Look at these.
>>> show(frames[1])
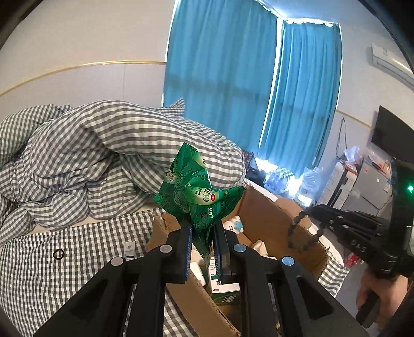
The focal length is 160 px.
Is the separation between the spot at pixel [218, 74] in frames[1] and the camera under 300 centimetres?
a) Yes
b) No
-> a
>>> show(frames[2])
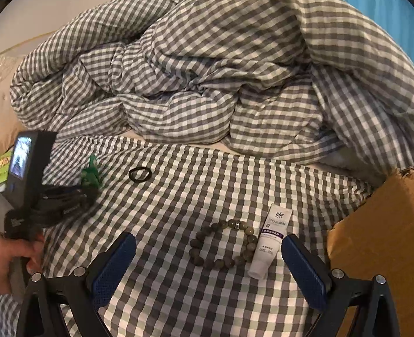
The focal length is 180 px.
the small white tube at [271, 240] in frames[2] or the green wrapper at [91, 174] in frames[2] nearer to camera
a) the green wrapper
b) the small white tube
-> b
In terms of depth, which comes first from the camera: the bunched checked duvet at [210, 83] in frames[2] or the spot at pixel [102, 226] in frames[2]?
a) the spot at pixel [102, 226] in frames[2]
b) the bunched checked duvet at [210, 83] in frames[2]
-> a
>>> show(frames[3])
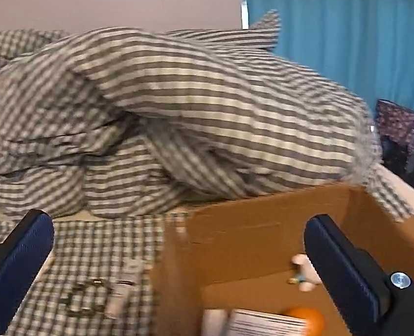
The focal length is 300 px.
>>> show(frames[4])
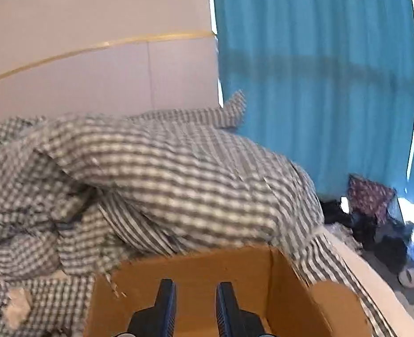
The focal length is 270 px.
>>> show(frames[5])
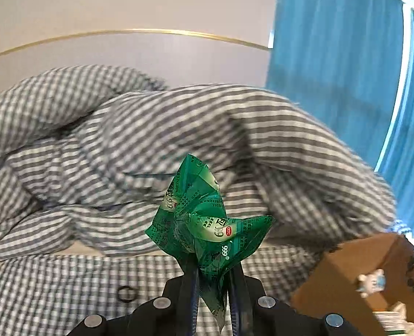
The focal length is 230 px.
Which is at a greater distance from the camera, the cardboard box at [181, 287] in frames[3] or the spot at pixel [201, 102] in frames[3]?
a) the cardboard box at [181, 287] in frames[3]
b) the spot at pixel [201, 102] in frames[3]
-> b
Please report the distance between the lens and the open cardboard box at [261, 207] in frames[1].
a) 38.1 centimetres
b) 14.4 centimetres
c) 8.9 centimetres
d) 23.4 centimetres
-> a
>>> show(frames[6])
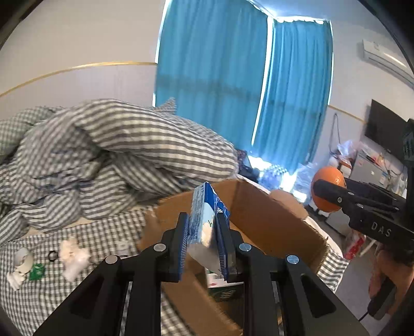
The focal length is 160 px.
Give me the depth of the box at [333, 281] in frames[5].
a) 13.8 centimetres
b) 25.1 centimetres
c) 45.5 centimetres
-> b
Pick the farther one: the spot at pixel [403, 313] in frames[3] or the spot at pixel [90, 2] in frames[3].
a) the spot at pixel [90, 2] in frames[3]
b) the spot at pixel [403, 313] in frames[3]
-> a
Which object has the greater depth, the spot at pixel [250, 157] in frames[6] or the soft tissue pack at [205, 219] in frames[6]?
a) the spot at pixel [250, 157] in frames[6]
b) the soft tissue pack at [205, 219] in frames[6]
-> a
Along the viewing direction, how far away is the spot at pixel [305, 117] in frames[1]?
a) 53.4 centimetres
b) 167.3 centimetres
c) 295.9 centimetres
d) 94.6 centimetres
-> b
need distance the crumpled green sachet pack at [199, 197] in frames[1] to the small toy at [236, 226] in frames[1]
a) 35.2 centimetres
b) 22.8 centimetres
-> a
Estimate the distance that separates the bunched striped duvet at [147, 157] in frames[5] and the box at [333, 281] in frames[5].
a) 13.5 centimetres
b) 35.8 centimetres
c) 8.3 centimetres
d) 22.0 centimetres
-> b
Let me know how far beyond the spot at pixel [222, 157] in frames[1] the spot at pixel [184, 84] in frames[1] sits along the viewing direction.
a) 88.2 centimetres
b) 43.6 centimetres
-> a
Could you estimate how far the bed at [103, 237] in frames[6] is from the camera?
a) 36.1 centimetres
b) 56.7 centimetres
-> a
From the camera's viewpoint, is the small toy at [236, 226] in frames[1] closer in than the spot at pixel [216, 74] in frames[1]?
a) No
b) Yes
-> b
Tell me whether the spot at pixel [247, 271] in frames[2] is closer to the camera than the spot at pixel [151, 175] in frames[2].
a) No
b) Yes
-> b
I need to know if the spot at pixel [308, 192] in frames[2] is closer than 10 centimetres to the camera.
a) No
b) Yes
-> a
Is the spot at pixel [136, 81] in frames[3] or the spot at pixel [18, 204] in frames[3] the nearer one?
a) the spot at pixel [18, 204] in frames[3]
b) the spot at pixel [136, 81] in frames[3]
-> b
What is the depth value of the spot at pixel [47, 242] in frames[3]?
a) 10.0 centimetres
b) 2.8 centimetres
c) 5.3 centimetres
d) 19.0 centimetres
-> a
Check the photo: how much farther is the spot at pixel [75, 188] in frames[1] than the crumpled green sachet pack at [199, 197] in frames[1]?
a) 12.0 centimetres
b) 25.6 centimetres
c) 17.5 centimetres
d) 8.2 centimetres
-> b
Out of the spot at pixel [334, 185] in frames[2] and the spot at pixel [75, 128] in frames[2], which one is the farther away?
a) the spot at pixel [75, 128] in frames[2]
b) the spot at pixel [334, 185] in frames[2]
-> a
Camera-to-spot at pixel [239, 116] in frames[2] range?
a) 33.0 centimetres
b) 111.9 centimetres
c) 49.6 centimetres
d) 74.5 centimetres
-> a
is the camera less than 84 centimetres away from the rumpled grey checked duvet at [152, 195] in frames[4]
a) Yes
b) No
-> a
